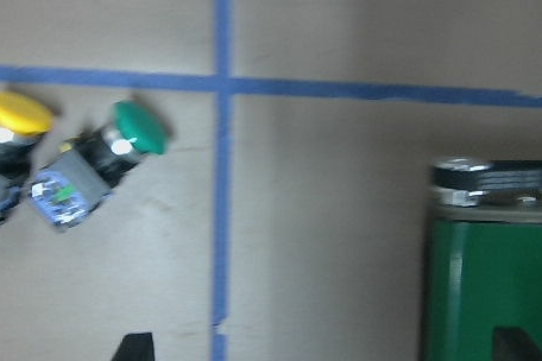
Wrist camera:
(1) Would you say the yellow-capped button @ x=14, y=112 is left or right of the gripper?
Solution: Left.
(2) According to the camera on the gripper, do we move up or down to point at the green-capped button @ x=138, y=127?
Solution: Up.
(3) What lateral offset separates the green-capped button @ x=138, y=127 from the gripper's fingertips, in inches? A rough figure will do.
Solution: 4 inches to the left.
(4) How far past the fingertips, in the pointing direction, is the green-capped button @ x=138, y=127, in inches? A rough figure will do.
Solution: 7 inches.
